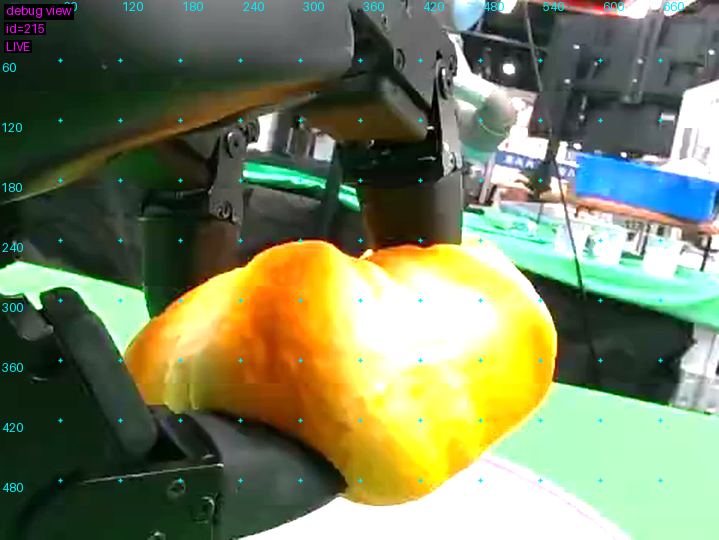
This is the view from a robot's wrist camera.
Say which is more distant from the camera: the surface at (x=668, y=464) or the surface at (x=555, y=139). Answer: the surface at (x=555, y=139)
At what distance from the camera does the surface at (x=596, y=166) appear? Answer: 1043 millimeters
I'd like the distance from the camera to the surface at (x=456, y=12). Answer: 1755 millimeters
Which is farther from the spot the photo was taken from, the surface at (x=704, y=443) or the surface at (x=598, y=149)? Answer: the surface at (x=598, y=149)
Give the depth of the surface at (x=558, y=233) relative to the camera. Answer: 987 millimeters
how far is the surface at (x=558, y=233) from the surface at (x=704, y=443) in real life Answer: 561 millimeters
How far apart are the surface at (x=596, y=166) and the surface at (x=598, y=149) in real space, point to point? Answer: 1521 millimeters
